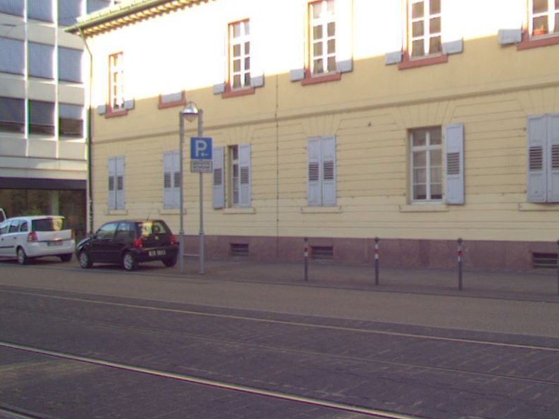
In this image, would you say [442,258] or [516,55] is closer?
[516,55]

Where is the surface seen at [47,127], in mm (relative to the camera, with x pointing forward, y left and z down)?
(41917, 13309, -4619)

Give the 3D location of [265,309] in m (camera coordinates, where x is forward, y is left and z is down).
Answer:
(11.96, 0.22, 1.63)

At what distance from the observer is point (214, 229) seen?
24.2 meters

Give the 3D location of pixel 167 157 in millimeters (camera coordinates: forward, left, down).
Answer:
(25940, 3979, -1838)

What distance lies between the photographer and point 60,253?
81.4 ft

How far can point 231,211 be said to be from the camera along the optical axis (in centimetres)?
2356

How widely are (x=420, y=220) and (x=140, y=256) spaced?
8.04 metres

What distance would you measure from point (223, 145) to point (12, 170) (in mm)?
21050

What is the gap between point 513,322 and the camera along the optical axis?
31.7 feet

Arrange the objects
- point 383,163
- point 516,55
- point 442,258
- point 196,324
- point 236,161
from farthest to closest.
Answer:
1. point 236,161
2. point 383,163
3. point 442,258
4. point 516,55
5. point 196,324

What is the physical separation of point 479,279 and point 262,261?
8538 mm

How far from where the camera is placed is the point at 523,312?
10.6 m

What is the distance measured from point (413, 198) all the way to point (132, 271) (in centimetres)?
821

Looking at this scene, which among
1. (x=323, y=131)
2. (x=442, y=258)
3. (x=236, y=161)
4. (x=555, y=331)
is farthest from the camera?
(x=236, y=161)

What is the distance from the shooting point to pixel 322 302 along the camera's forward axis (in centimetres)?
1291

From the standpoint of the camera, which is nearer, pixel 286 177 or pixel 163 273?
pixel 163 273

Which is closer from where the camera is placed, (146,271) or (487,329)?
(487,329)

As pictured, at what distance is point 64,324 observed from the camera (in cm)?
990

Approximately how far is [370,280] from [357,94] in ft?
19.4

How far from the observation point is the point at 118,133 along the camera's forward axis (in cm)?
2806

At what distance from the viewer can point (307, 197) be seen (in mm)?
21308

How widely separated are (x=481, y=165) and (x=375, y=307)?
6.96 m
